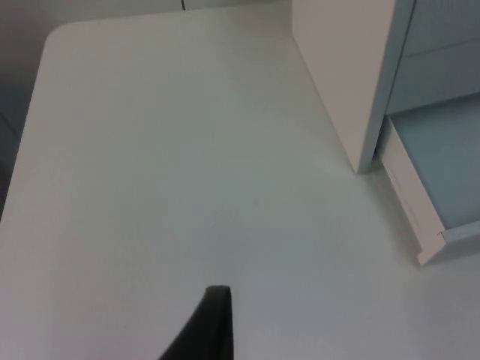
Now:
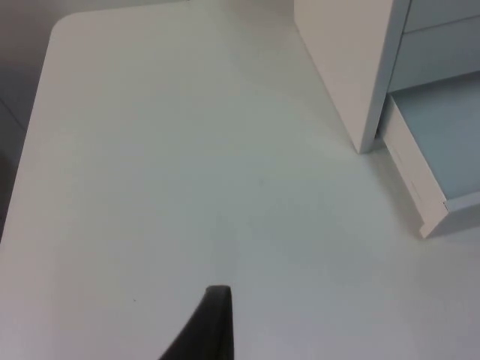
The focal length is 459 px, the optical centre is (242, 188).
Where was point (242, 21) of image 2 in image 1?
[240, 33]
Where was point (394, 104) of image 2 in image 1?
[392, 126]
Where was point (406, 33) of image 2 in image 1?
[404, 57]
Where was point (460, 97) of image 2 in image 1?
[462, 118]
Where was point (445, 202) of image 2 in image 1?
[443, 231]
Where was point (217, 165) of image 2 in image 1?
[211, 184]
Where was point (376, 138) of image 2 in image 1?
[374, 159]
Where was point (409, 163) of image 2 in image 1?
[407, 188]
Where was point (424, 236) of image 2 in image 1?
[421, 264]
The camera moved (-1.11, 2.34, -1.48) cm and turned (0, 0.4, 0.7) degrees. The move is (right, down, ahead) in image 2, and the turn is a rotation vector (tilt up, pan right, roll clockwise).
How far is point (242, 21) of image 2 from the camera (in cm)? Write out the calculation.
Match in image 1: (240, 33)
Lens distortion: small
Corrected for the turn = (240, 33) rotated by (0, -0.4, -0.7) degrees = (235, 33)
Shift in y = 33 - 21 = 12 px
Pixels from centre = 33 - 188 = -155 px
Depth = (focal length * move down - pixels from centre * move ahead) / shift = (459 * 2.34 - (-155) * (-1.48)) / 12 = (1074.06 - 229.4) / 12 = 844.66 / 12 = 70.4 cm
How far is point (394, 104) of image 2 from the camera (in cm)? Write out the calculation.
Match in image 1: (392, 126)
Lens distortion: small
Corrected for the turn = (392, 126) rotated by (0, -0.4, -0.7) degrees = (388, 124)
Shift in y = 124 - 104 = 20 px
Pixels from centre = 124 - 188 = -64 px
Depth = (focal length * move down - pixels from centre * move ahead) / shift = (459 * 2.34 - (-64) * (-1.48)) / 20 = (1074.06 - 94.72) / 20 = 979.34 / 20 = 49.0 cm
